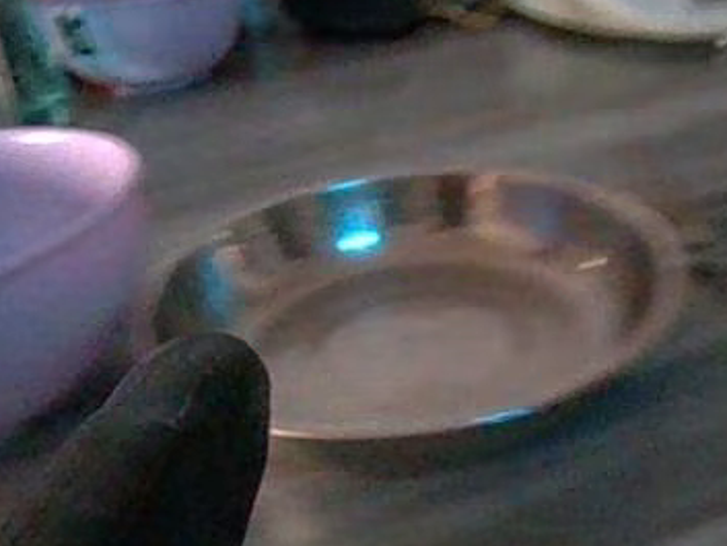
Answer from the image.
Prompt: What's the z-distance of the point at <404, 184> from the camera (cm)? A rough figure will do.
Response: 31

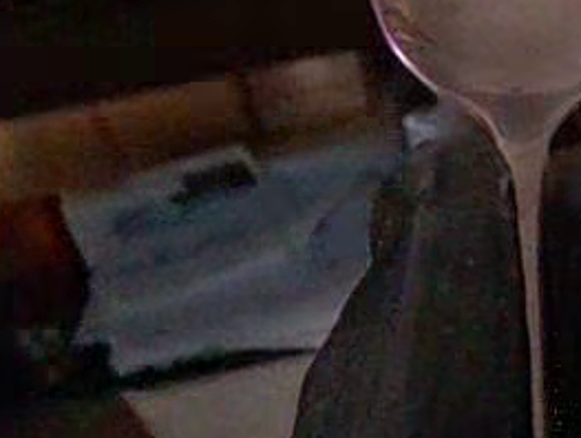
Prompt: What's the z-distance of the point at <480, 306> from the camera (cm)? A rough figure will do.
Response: 7

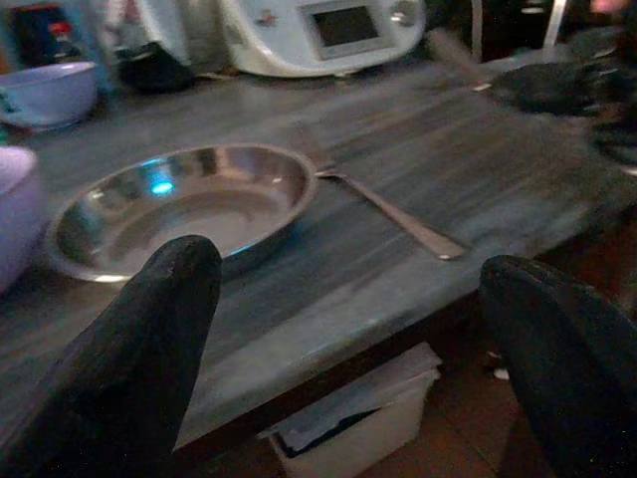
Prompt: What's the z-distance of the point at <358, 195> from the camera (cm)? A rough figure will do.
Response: 29

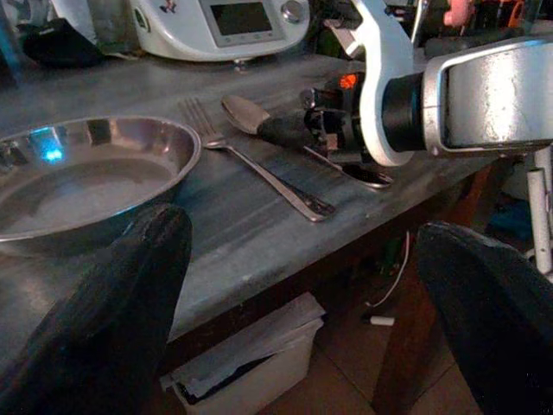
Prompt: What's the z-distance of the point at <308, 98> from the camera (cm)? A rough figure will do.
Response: 24

